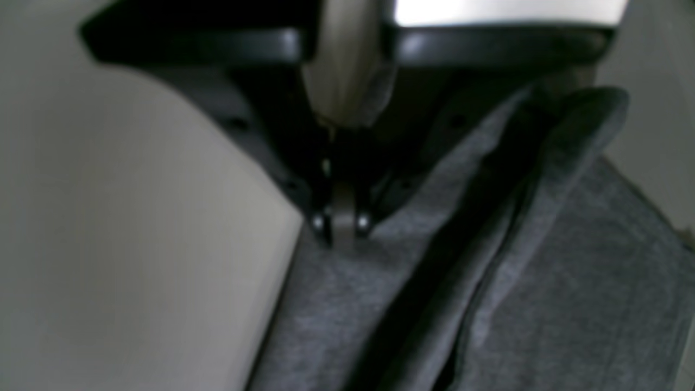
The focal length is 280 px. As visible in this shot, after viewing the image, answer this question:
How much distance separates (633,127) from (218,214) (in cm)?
25.3

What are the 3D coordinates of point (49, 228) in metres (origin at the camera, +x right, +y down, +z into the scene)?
(-0.092, 0.011, 0.089)

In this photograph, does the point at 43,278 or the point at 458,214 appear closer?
the point at 43,278

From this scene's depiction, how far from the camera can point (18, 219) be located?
0.087 meters

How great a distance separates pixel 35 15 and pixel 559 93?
0.233 metres

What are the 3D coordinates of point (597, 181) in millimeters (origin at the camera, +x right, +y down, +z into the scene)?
(143, -8, 167)

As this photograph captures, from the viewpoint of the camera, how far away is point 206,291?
0.337 ft

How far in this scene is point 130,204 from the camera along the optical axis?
0.314 ft

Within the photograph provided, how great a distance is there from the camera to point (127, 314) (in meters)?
0.096

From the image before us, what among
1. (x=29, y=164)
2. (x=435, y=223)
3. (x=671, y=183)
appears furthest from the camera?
(x=671, y=183)

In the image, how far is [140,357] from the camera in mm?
97

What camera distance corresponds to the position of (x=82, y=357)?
0.092m

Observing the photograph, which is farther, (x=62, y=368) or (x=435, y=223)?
(x=435, y=223)

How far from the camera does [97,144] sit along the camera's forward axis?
0.306 ft

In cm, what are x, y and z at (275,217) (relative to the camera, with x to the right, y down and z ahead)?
(-2.9, 1.0, 11.0)

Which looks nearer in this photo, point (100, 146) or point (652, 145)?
point (100, 146)

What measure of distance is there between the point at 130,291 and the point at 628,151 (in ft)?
0.893

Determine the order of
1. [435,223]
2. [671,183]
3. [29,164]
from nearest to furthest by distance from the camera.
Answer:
1. [29,164]
2. [435,223]
3. [671,183]

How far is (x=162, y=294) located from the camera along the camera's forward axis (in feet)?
0.324

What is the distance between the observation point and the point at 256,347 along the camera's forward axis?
0.358ft

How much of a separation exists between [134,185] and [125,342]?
2.01 inches

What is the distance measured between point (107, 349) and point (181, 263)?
0.033 meters

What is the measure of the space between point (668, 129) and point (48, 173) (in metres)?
0.348
